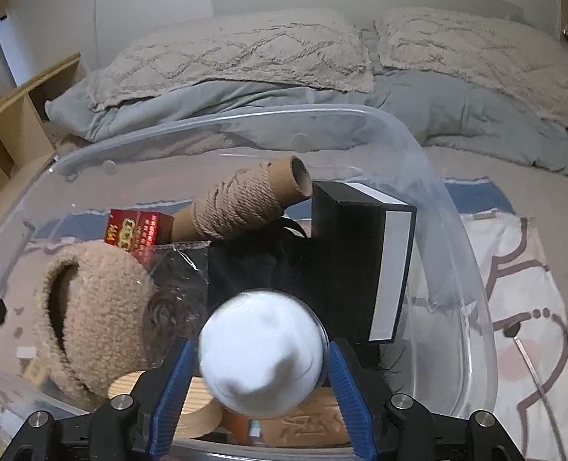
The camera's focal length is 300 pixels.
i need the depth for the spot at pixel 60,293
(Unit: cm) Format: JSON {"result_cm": 23.0}
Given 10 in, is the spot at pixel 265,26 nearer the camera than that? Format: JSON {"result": false}
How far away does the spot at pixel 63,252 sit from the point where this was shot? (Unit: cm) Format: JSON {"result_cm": 23.1}
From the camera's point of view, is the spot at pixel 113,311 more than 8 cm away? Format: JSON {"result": true}
